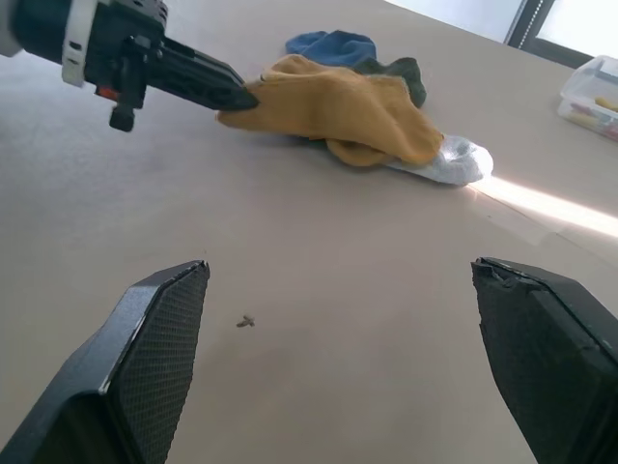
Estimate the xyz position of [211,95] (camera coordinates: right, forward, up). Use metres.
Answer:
(-0.062, 0.258, 0.093)

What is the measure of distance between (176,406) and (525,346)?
7.1 cm

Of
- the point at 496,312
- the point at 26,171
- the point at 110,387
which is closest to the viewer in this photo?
the point at 110,387

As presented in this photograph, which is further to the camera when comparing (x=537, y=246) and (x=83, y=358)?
(x=537, y=246)

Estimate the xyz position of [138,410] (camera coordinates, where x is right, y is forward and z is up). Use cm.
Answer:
(-2.7, 6.2, -3.0)

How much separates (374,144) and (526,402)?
229mm

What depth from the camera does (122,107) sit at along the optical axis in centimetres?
23.5

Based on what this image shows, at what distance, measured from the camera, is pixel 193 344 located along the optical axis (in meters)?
0.09

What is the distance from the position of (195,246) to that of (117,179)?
8.5cm

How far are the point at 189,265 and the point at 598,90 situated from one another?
21.42 inches

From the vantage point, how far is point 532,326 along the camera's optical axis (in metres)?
0.07

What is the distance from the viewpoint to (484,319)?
0.305 ft

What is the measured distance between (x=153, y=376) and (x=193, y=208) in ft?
0.61

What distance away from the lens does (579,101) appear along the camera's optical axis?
0.41 m

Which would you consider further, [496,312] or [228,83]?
[228,83]

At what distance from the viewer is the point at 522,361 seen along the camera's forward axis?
0.07m

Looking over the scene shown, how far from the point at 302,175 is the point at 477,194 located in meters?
0.14

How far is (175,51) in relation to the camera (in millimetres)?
239

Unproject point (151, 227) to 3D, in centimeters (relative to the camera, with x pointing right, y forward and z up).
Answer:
(-9.2, 22.9, 0.2)

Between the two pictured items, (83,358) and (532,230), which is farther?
(532,230)

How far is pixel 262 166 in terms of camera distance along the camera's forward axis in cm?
28.4

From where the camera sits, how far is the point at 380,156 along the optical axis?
0.935 feet

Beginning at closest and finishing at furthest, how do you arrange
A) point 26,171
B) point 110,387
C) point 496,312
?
point 110,387, point 496,312, point 26,171
